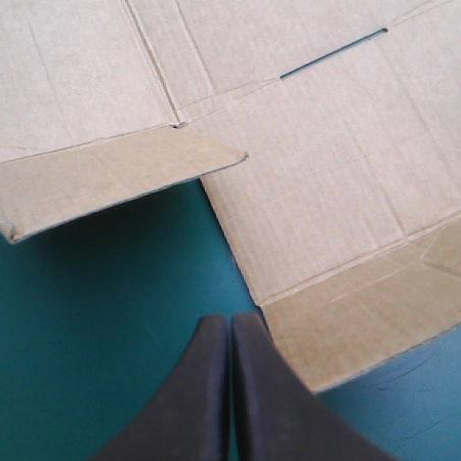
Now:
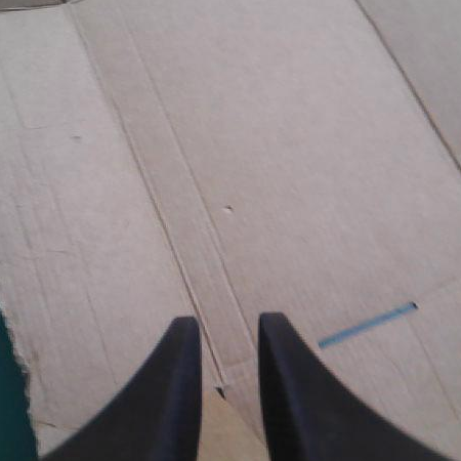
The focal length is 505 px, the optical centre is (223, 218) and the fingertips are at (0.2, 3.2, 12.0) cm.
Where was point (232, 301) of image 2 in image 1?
[189, 45]
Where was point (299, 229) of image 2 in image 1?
out of view
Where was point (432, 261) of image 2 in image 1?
out of view
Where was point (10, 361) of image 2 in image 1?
out of view
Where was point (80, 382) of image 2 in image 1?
[23, 107]
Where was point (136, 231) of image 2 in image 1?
out of view
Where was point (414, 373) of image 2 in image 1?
[382, 92]
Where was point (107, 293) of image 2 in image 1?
[52, 31]
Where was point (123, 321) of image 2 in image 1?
[70, 57]
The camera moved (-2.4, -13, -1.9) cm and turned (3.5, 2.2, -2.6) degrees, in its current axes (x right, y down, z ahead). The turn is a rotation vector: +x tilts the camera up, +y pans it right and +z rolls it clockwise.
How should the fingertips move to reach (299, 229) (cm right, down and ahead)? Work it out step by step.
Match in image 1: out of view, so can't triangulate
Estimated depth ≈ 30.0 cm
Right of the camera = (x - centre x) * depth / focal length = (299 - 223) * 30.0 / 505 = 4.5 cm
Down from the camera = (y - centre y) * depth / focal length = (229 - 218) * 30.0 / 505 = 0.7 cm
From the fingertips = (right, down, depth) - fingertips = (4.5, 0.7, 30.0) - (0.2, 3.2, 12.0) = (4.3, -2.5, 18.0) cm
Between the fingers? no
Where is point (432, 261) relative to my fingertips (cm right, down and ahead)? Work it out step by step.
Match in image 1: out of view, so can't triangulate
Estimated depth ≈ 28.8 cm
Right of the camera = (x - centre x) * depth / focal length = (432 - 223) * 28.8 / 505 = 11.9 cm
Down from the camera = (y - centre y) * depth / focal length = (261 - 218) * 28.8 / 505 = 2.5 cm
From the fingertips = (right, down, depth) - fingertips = (11.9, 2.5, 28.8) - (0.2, 3.2, 12.0) = (11.7, -0.7, 16.8) cm
Between the fingers? no
